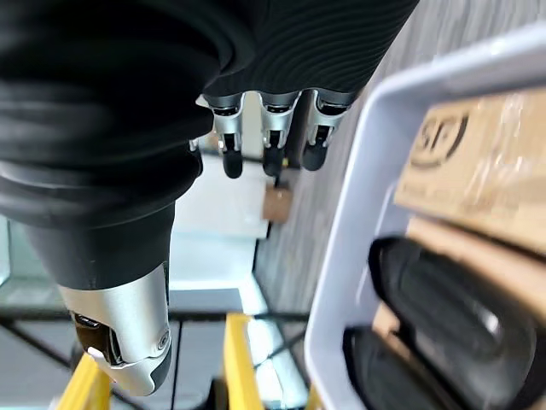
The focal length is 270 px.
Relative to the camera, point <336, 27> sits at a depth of seven centimetres.
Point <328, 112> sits thirteen centimetres from the camera.
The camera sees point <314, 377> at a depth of fifty centimetres.
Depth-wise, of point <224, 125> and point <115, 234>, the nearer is point <115, 234>.
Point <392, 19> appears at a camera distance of seven centimetres.
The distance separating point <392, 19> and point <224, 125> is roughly ten centimetres.
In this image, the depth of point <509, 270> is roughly twenty-eight centimetres.
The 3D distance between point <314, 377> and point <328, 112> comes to fifty-one centimetres.
